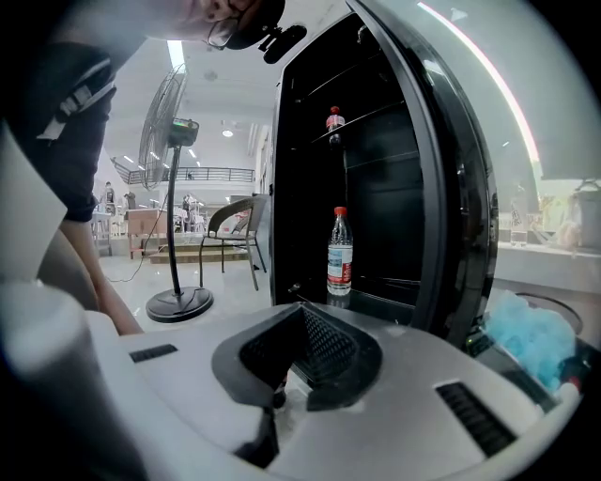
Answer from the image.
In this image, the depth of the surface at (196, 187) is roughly 582 centimeters.
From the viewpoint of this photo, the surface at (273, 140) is 35 centimeters away.
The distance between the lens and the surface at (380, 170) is 42 centimeters.
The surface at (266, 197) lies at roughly 146 centimeters from the camera.
